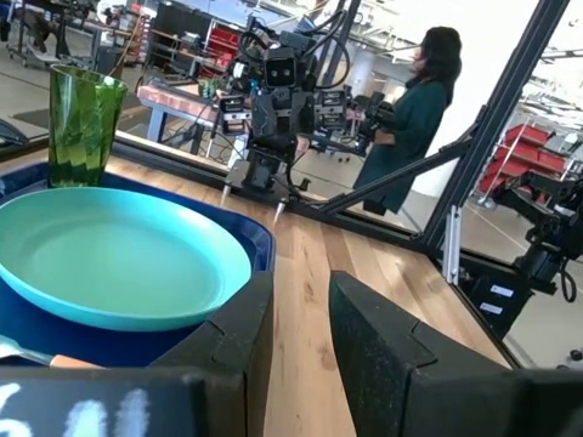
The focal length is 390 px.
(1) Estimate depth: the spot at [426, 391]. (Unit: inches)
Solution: Roughly 2.2 inches
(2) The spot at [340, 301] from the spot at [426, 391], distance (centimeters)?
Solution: Roughly 3.8 centimeters
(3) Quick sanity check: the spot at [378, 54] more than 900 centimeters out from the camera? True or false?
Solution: False
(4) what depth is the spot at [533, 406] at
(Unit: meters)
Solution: Roughly 0.037 meters
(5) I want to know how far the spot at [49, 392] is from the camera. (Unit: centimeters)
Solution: Roughly 3.4 centimeters
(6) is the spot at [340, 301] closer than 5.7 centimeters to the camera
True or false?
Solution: False
